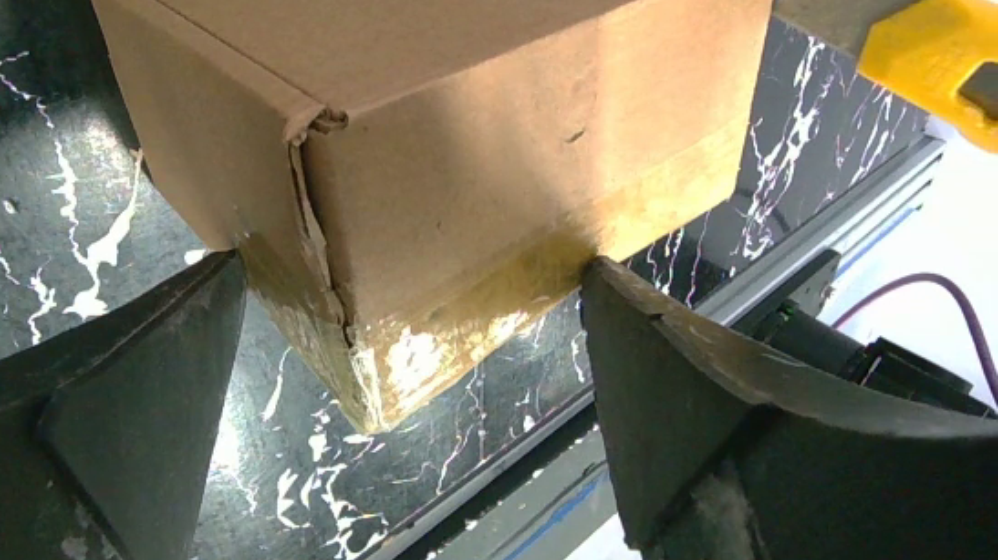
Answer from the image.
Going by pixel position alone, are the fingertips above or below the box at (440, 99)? below
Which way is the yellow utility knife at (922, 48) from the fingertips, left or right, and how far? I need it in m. right 0.094
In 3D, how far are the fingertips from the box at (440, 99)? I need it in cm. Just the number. 5.8
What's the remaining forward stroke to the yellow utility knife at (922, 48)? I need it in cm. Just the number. 1.9
